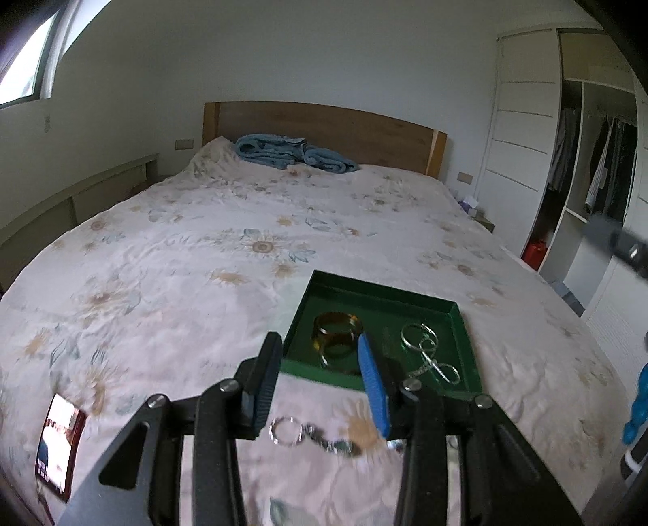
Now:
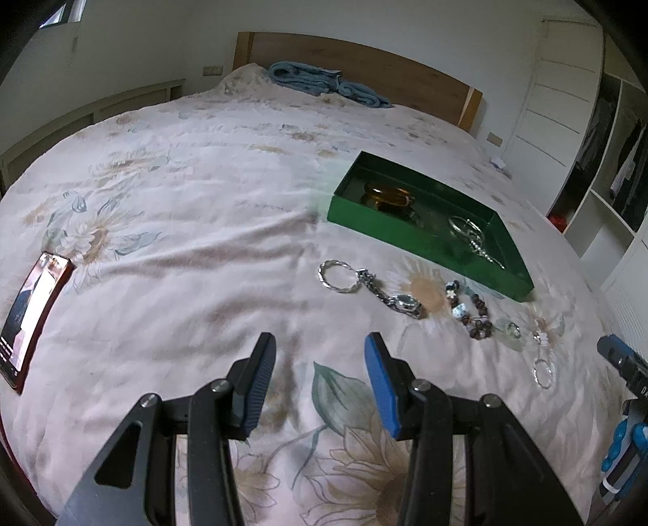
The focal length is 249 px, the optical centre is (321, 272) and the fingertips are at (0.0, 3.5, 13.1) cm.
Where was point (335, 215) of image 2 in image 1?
[284, 370]
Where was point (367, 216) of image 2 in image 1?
[310, 371]
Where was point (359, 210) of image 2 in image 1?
[303, 368]
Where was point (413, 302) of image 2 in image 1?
[349, 446]
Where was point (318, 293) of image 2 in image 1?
[270, 448]
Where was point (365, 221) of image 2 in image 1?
[309, 374]
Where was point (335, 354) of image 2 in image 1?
[285, 492]
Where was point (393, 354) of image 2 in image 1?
[326, 493]
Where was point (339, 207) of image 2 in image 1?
[285, 365]
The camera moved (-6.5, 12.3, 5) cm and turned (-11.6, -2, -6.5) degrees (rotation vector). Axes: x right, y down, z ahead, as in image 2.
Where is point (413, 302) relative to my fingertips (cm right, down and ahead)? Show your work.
Same point in image 1: (349, 446)
Lens distortion: too large to triangulate
Estimated depth ≈ 21.9 cm
Right of the camera ≈ 8.6 cm
Down from the camera ≈ 2.8 cm
From the fingertips = (right, down, depth) - fingertips = (8.6, 2.8, 21.9) - (0.0, 3.5, 13.1) = (8.6, -0.7, 8.8) cm
Between the fingers? no
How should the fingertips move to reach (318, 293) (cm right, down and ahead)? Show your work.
Same point in image 1: (270, 448)
Lens distortion: too large to triangulate
Estimated depth ≈ 20.8 cm
Right of the camera = (x - centre x) × depth / focal length = (318 - 321) × 20.8 / 249 = -0.3 cm
Down from the camera = (y - centre y) × depth / focal length = (293 - 272) × 20.8 / 249 = 1.8 cm
From the fingertips = (right, down, depth) - fingertips = (-0.3, 1.8, 20.8) - (0.0, 3.5, 13.1) = (-0.3, -1.7, 7.7) cm
Between the fingers? no
